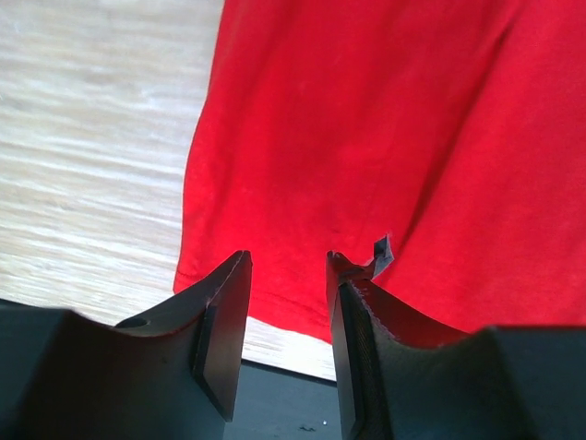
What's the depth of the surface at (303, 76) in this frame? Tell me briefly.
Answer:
The depth of the surface at (303, 76) is 17.7 centimeters.
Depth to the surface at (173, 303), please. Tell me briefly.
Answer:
The surface at (173, 303) sits 9.1 centimeters from the camera.
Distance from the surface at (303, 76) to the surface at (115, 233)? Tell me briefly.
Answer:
The surface at (115, 233) and the surface at (303, 76) are 15.7 centimeters apart.
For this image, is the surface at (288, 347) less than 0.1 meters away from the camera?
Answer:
no
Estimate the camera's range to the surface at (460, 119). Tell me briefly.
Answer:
The estimated depth of the surface at (460, 119) from the camera is 17.1 centimeters.
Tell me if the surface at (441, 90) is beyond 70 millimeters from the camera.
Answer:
yes
